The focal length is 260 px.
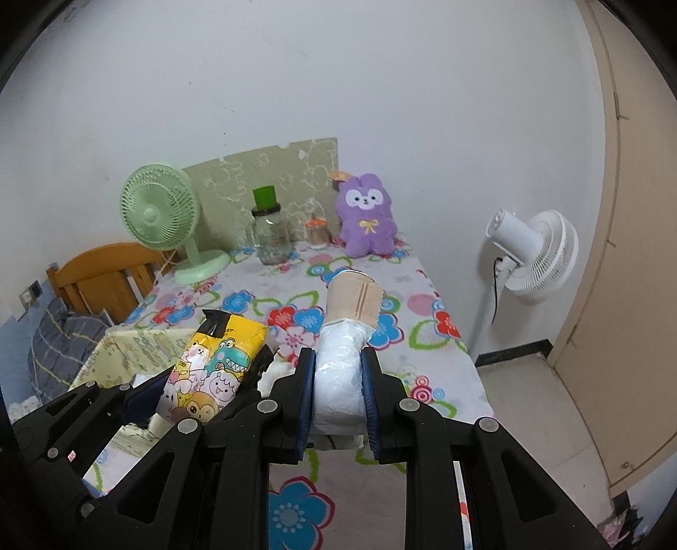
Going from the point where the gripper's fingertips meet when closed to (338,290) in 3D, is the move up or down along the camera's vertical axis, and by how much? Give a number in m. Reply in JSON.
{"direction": "up", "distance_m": 0.037}

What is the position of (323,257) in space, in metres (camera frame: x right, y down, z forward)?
(-0.030, -0.079, 0.629)

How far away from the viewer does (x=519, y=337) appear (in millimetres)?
1011

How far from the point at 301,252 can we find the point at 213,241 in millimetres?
306

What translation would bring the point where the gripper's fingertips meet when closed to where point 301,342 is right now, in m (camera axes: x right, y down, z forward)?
(-0.055, 0.043, 0.262)

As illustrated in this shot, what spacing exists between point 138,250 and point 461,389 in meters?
0.96

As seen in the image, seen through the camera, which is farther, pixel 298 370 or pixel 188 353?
pixel 188 353

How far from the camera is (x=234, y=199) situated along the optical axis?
26.48 inches

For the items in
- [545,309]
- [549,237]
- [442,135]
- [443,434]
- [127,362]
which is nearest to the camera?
[443,434]

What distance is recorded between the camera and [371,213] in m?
0.58

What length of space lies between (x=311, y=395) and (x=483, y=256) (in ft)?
2.83

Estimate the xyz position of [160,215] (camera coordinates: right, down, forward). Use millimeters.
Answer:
(-382, -163, 458)

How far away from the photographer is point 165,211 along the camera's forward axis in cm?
45.8

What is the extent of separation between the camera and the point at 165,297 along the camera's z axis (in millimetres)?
559

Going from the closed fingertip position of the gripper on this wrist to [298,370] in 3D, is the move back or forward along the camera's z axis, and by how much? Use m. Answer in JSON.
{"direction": "back", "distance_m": 0.030}

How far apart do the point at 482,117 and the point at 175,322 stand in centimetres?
94.4

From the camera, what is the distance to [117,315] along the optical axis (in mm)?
843

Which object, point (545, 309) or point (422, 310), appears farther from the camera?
point (545, 309)

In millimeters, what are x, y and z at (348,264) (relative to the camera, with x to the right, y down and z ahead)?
(29, -59, 587)

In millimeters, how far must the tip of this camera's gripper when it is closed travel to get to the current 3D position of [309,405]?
46

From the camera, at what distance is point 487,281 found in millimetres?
828

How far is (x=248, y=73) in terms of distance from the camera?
1.564 feet

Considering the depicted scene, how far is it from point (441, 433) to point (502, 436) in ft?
0.07

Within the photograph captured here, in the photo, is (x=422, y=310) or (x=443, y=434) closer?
(x=443, y=434)

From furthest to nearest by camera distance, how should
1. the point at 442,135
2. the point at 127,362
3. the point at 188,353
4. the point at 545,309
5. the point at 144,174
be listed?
the point at 545,309 > the point at 442,135 > the point at 144,174 > the point at 127,362 > the point at 188,353

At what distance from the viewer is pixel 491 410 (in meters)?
0.25

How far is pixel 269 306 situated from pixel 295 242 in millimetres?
299
